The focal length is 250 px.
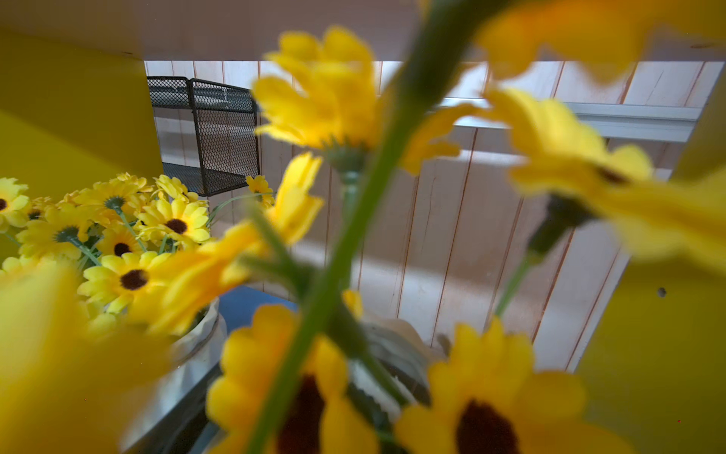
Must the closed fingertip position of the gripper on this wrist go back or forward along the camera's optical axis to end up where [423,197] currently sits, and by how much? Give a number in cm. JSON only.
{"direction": "forward", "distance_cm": 30.4}

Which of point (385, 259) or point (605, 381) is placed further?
point (385, 259)

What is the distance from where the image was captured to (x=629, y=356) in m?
0.183

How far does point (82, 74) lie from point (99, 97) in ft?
0.064

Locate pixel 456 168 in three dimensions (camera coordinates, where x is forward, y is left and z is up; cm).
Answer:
(37.0, -15.7, 7.6)

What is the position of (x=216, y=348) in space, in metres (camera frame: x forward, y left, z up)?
(0.182, 0.095, -0.083)

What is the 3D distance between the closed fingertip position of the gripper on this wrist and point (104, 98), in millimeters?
337

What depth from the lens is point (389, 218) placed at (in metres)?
0.429

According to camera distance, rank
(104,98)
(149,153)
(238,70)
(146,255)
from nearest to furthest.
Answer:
(146,255) → (104,98) → (149,153) → (238,70)

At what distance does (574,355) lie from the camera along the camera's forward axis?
14.46 inches

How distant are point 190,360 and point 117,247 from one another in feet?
0.302

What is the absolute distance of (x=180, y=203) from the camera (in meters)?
0.160

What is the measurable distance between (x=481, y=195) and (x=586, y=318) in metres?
0.212

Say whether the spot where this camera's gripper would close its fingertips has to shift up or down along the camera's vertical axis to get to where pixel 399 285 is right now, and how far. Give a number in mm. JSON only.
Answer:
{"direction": "down", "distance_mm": 50}

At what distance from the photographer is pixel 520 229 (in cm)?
35.7

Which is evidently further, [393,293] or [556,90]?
[393,293]

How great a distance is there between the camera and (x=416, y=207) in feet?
1.335

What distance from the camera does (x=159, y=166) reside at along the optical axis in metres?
0.313

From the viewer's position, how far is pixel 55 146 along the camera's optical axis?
228 millimetres

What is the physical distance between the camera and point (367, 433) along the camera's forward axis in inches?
2.23

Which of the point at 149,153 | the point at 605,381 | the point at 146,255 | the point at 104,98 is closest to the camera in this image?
the point at 146,255

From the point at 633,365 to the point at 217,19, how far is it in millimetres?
331

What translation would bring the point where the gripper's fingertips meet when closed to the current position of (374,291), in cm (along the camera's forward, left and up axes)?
(37.8, -4.8, -6.6)

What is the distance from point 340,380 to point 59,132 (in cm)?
33.4

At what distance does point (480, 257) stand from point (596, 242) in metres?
0.134

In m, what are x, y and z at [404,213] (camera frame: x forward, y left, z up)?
(0.417, -0.092, 0.016)

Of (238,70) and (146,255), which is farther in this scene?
(238,70)
